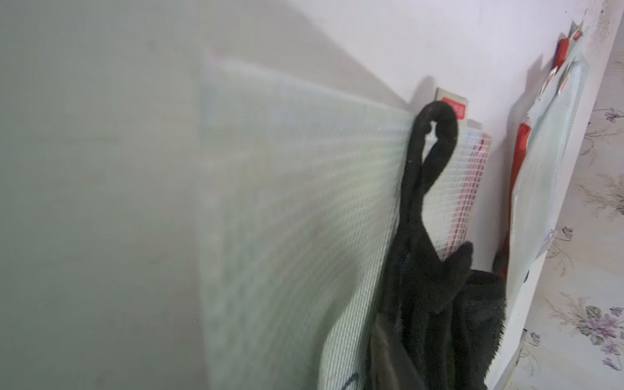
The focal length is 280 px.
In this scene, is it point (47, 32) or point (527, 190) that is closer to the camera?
point (47, 32)

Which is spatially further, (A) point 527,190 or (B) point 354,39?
(A) point 527,190

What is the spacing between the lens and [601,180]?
0.481 m

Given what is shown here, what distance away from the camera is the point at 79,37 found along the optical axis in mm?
47

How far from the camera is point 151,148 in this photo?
58 millimetres

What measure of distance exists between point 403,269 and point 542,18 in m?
0.171

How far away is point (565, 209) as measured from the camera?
52.9 centimetres

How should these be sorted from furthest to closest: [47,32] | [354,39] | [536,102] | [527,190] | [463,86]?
1. [527,190]
2. [536,102]
3. [463,86]
4. [354,39]
5. [47,32]

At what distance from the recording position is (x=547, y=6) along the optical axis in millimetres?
151

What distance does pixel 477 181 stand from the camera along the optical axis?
156 mm

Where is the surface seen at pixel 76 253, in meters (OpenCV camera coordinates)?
(-0.043, 0.010, 0.059)

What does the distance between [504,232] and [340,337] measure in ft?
0.675

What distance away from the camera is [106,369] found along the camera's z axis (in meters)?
0.070

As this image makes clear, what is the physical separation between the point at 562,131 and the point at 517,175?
5.17 inches

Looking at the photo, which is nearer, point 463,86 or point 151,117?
point 151,117

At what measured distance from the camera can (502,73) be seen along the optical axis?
13.8 centimetres

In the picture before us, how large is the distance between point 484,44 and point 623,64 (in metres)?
0.611

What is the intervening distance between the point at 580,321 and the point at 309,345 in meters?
0.724

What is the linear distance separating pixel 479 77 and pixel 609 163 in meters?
0.593

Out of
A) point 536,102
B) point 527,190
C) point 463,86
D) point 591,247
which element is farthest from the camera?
point 591,247

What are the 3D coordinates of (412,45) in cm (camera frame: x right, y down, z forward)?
(3.4, -4.8, 8.9)

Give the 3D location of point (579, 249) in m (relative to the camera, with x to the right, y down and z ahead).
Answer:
(0.541, 0.104, 0.521)

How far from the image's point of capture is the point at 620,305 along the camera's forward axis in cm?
48.4
